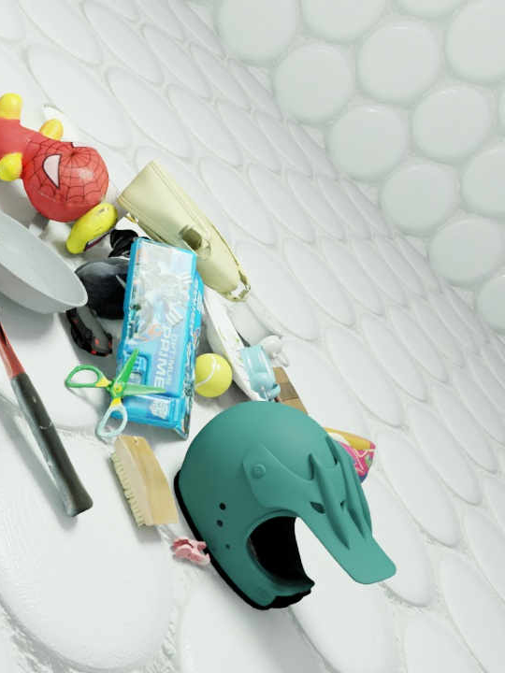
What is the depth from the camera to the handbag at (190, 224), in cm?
129.4
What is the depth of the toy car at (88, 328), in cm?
113.6
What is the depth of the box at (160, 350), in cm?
115.3
